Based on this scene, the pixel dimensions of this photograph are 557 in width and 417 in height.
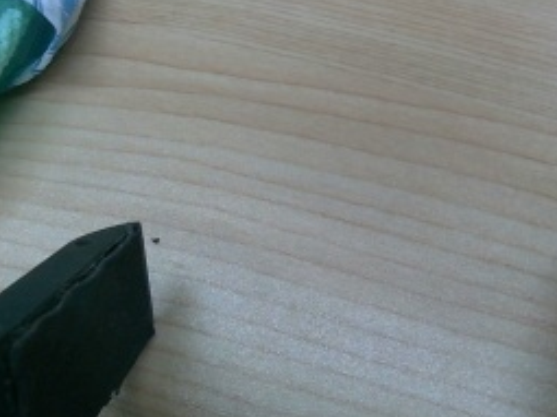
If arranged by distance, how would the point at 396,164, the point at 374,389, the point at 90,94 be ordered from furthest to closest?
the point at 90,94, the point at 396,164, the point at 374,389

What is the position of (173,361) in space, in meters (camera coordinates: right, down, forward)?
(-0.020, 0.029, 0.094)

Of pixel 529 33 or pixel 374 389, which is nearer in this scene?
pixel 374 389

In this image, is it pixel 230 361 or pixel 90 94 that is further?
pixel 90 94

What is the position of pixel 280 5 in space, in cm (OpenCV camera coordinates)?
(0.1, -5.8, 13.7)

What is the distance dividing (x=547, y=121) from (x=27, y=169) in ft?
0.413

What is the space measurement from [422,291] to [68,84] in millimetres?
104

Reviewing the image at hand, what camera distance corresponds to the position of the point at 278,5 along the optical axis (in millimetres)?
137

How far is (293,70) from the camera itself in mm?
125

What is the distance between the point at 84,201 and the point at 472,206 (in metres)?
0.088

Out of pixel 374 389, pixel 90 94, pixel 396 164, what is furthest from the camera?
pixel 90 94

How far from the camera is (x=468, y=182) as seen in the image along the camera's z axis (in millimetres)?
105

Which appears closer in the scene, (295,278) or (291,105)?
(295,278)

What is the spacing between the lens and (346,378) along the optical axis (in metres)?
0.088

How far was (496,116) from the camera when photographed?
0.367 feet

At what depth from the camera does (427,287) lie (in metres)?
0.094

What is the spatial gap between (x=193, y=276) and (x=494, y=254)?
63mm

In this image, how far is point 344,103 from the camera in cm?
11.9

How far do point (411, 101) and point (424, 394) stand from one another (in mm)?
69

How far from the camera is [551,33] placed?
0.122 metres

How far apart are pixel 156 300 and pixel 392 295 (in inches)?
1.88

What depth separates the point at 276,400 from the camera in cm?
8.8

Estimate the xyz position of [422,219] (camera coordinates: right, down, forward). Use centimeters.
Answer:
(3.2, 0.2, 10.1)
